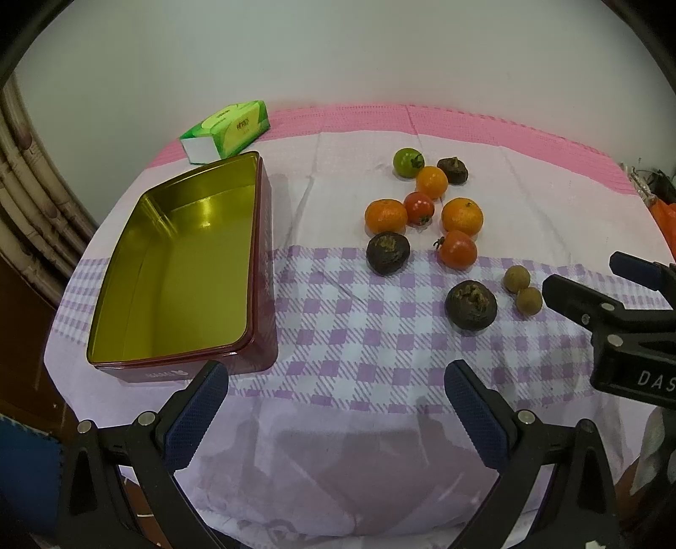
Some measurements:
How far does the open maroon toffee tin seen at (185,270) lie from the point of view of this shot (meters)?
around 0.243 meters

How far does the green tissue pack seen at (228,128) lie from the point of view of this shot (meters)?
around 0.324 meters

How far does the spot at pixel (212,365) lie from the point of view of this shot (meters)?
around 0.095 meters

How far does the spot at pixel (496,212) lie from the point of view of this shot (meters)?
around 0.246 meters

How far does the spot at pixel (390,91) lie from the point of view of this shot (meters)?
around 0.405 meters

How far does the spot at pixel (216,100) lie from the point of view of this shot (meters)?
around 0.429 meters

